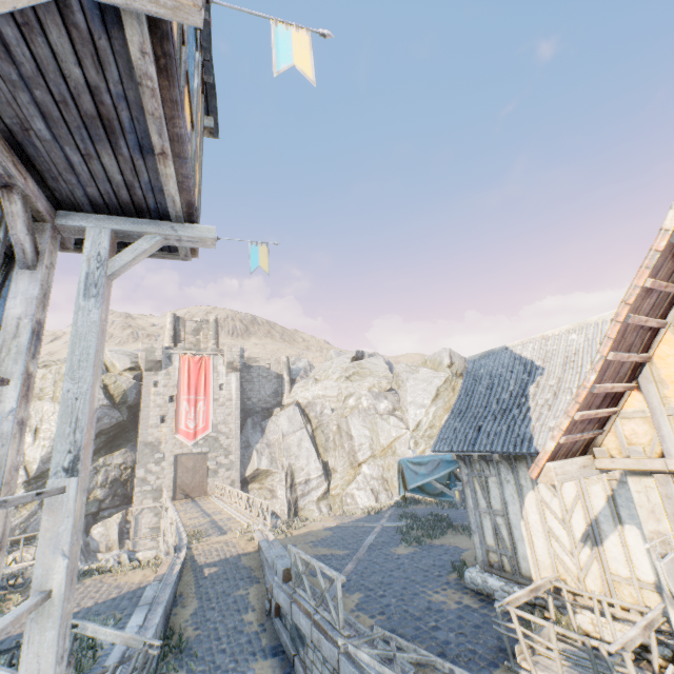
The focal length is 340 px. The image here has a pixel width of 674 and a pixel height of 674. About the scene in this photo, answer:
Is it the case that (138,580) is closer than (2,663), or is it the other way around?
(2,663)

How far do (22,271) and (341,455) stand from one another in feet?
109

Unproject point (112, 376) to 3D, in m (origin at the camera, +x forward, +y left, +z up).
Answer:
(33.16, 22.12, -3.89)

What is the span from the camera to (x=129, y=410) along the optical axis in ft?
107

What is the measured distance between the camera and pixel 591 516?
6.76m

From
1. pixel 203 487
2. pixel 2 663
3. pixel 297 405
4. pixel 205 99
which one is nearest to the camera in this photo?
pixel 205 99

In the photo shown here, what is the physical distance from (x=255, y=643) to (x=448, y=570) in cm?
585

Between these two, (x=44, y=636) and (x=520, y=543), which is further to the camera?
(x=520, y=543)

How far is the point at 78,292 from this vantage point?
12.5 ft

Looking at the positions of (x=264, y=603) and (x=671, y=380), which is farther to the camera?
(x=264, y=603)

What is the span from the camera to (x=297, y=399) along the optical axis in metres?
40.1

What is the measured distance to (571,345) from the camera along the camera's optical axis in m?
8.76

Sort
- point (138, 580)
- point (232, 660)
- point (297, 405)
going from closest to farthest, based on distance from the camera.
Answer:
point (232, 660), point (138, 580), point (297, 405)

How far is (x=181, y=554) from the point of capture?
1398cm

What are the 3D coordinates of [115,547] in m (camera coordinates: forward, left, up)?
(27.50, 18.09, -17.14)

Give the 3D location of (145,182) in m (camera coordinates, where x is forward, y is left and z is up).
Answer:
(3.77, 2.14, 1.73)

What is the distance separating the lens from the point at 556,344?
9.21 meters

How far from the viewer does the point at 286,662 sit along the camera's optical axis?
28.6ft

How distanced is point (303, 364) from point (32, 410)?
27098 mm

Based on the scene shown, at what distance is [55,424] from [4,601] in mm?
21549

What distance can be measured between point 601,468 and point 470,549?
30.3ft

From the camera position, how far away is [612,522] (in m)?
6.48

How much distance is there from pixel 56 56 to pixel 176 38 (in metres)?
1.00
